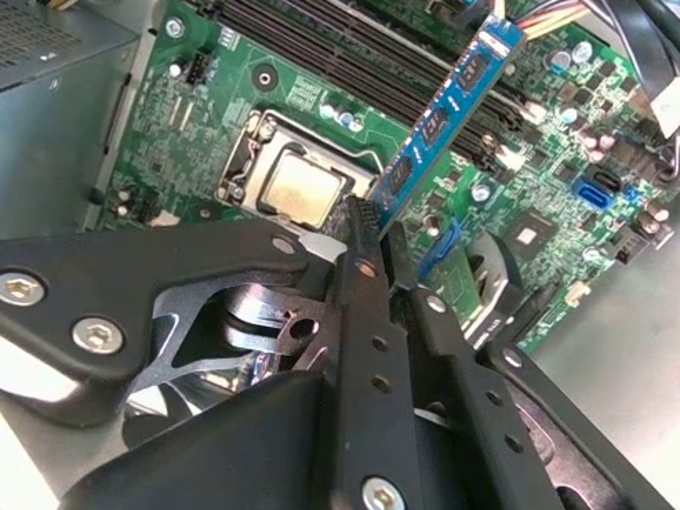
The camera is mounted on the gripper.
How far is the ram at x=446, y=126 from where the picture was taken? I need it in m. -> 0.157m
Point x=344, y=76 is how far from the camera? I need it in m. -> 0.237m
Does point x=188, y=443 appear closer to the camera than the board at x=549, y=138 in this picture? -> yes
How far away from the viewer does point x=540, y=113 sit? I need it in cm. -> 22.3cm
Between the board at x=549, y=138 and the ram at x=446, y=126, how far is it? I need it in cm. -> 11.5cm
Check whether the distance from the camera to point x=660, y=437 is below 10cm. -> no
